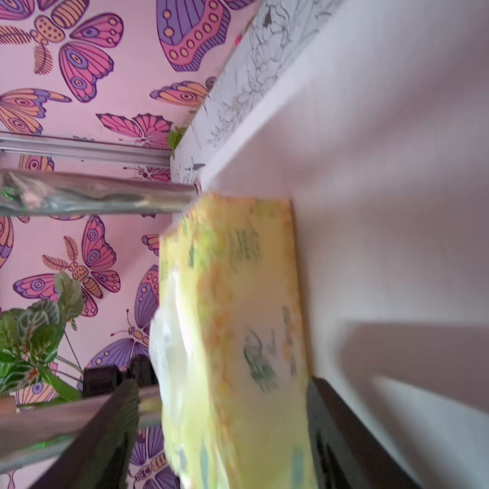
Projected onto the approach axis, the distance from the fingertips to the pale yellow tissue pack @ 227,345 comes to 0.5 inches.
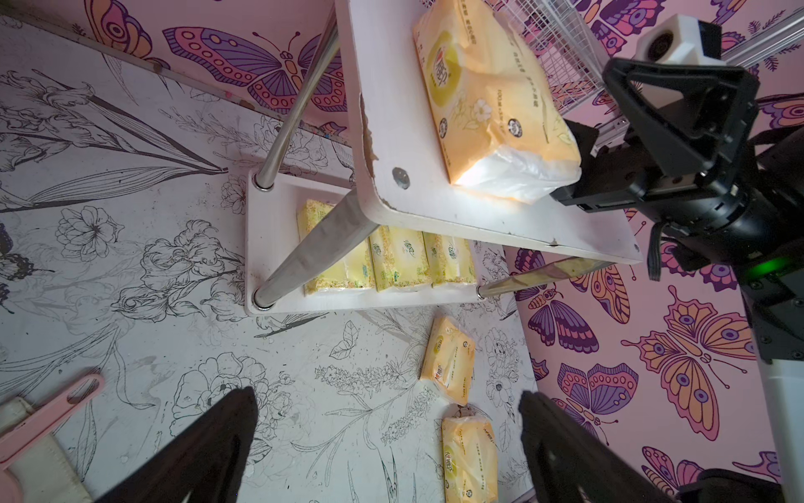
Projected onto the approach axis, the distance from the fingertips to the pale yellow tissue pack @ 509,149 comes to 4.0 inches.
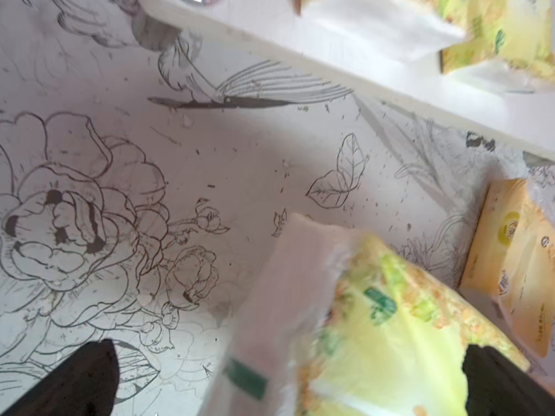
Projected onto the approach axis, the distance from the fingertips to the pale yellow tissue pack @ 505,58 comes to 6.6 inches.
